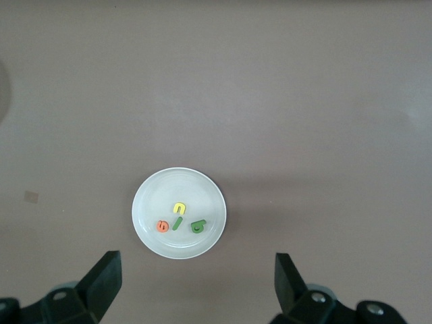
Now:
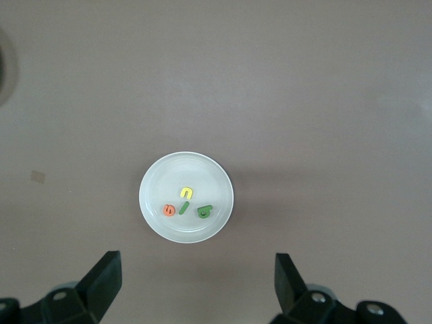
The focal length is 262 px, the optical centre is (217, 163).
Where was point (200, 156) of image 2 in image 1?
[192, 171]
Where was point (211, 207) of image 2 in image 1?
[205, 222]
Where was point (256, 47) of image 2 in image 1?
[243, 63]
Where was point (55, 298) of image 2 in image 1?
on the gripper
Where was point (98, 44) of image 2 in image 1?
[88, 65]
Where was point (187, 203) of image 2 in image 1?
[180, 218]
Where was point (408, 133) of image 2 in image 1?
[396, 141]
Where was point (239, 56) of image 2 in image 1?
[226, 72]
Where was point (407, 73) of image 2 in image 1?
[391, 82]
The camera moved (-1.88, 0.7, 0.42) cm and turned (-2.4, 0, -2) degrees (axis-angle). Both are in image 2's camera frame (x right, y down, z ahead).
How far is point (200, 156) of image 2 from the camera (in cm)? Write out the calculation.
Match in image 1: (192, 171)
Lens distortion: small
With the camera's turn undone = (192, 171) rotated by (2.4, 0, 2) degrees = (192, 159)
Shift in x = 192 - 200 = -8 px, too small to triangulate
Estimated depth ~ 54.3 cm
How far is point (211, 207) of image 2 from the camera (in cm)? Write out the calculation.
Match in image 1: (205, 222)
Lens distortion: small
With the camera's turn undone = (205, 222) rotated by (2.4, 0, 2) degrees = (203, 210)
Shift in x = 203 - 211 = -8 px, too small to triangulate
Estimated depth ~ 56.6 cm
